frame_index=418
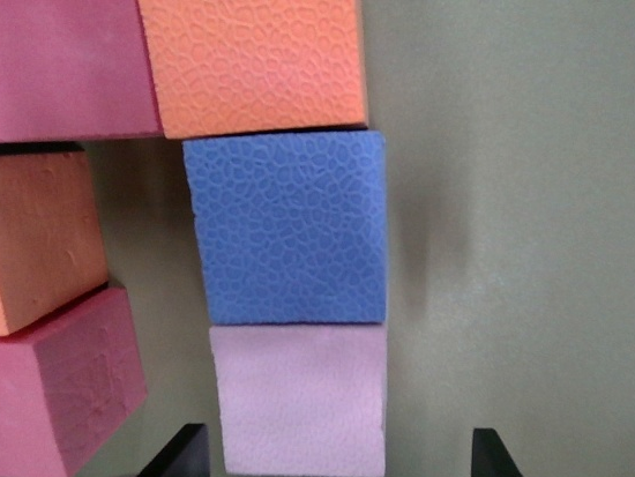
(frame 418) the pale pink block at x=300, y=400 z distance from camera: 154 millimetres
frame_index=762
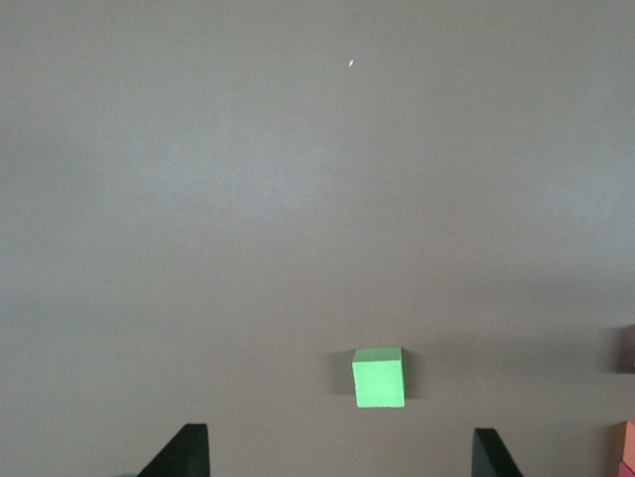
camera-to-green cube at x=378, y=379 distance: 549 millimetres
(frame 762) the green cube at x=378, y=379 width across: 62 millimetres
